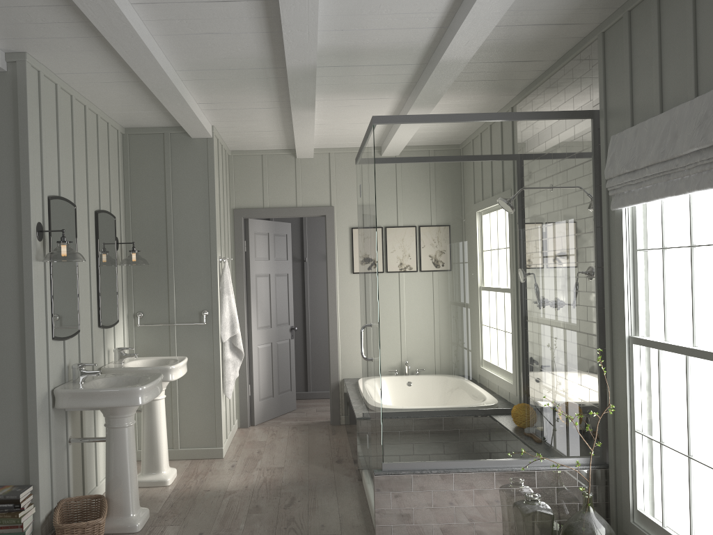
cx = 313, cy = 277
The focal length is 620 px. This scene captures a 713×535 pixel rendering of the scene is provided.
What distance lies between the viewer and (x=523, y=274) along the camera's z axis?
10.9 ft

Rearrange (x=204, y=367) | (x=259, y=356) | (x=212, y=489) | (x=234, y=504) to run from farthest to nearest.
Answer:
(x=259, y=356) → (x=204, y=367) → (x=212, y=489) → (x=234, y=504)

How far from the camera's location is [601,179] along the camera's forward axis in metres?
3.27

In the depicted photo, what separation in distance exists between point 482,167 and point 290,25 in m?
1.25

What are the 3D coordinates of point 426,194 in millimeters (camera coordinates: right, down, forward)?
(608, -446, 3306)

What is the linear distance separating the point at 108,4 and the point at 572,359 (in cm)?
285

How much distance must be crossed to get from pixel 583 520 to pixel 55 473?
2887 millimetres

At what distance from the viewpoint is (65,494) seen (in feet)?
12.3

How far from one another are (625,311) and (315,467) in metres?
2.73

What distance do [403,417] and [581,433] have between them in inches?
38.0

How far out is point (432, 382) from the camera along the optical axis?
3312 mm

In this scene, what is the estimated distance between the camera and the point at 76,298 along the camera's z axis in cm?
398

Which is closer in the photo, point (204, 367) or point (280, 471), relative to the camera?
point (280, 471)

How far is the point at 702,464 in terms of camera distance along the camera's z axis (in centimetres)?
250

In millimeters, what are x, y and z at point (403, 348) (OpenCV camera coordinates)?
(484, 384, 3308)

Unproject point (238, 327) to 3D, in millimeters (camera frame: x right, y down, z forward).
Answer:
(-646, 430, 5299)

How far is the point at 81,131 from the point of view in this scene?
4189mm

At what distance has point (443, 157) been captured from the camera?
3305 mm

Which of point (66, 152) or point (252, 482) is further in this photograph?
point (252, 482)

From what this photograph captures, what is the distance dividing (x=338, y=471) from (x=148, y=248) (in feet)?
7.79

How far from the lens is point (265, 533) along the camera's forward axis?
364 cm

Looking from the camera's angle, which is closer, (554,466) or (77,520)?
(554,466)

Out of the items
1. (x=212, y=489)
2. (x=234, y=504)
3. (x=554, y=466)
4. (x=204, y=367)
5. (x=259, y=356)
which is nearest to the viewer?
(x=554, y=466)
